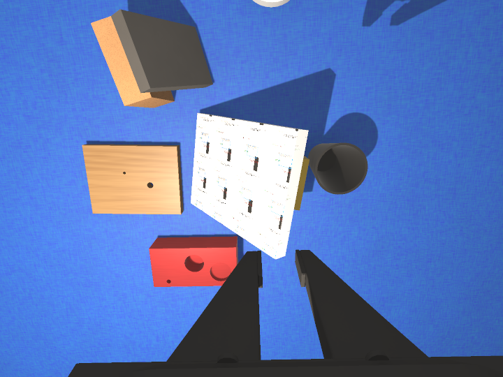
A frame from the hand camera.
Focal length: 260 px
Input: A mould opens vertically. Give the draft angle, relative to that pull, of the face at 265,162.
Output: Around 41 deg.
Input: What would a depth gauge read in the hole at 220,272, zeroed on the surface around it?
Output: Around 0.8 centimeters.
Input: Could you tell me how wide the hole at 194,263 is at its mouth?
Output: Around 3.2 centimeters.
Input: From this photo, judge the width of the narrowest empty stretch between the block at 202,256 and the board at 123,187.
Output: Around 4.8 centimeters.
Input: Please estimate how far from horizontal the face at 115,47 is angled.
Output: Around 0 deg.
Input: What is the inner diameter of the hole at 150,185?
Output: Around 1.0 centimeters.
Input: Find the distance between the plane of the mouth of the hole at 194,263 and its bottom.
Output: Around 2.5 centimeters.
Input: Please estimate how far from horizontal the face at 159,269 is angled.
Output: Around 0 deg.
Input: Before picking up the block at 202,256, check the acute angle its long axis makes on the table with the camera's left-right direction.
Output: Around 1 deg.
